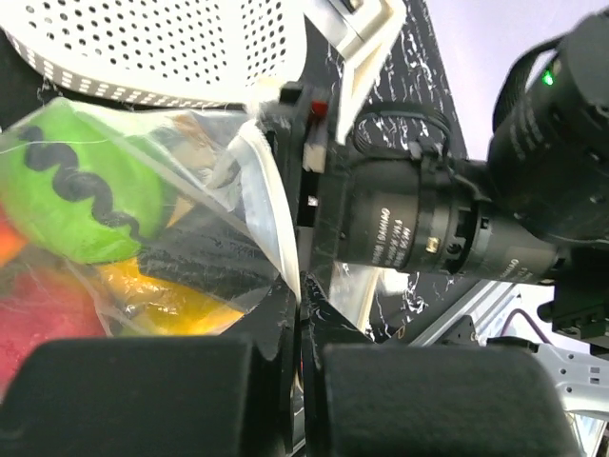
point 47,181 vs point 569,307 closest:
point 569,307
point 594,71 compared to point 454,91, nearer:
point 594,71
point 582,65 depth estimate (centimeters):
9.5
